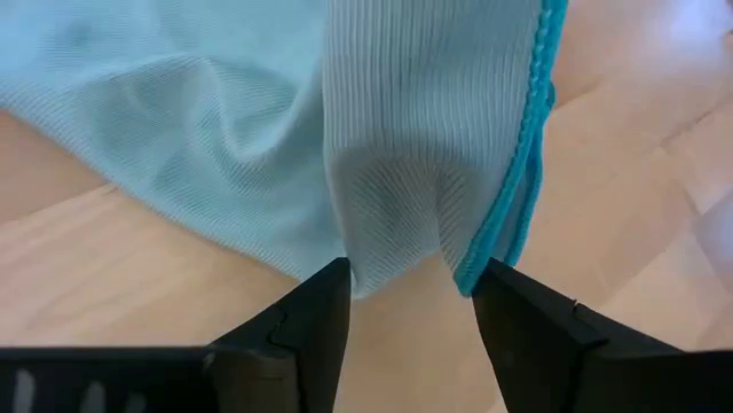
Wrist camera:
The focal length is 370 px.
Question: Now determine: the point at <259, 329> or the point at <80, 351>, which is farther from the camera?
Answer: The point at <259, 329>

Question: Need depth of the point at <611, 137> from the camera.
Answer: 211 millimeters

Question: Straight-line distance, the point at <249, 341> to the point at <56, 283>?
Answer: 94 millimeters

Question: Please report the distance between the lens and the point at <56, 283>.
Answer: 112 millimeters

Question: Estimate how far from the lens the point at <348, 116> is.
Answer: 82 millimeters

Question: From where the camera stands, is the point at <20, 171> or the point at <249, 341> closer?
Answer: The point at <249, 341>

